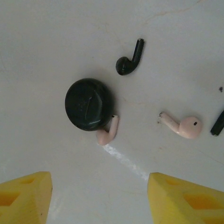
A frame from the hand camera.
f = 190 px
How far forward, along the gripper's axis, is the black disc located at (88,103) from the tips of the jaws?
82 mm
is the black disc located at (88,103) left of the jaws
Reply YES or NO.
YES
